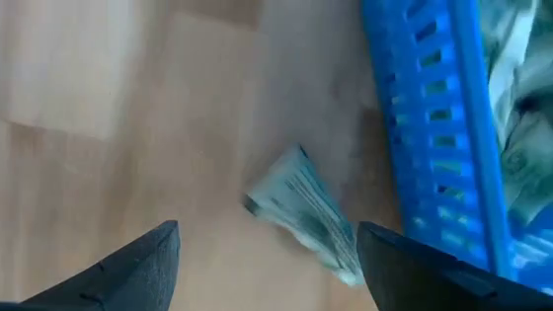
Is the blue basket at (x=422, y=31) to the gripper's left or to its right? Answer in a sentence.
With the gripper as reference, the blue basket at (x=422, y=31) sits to the right.
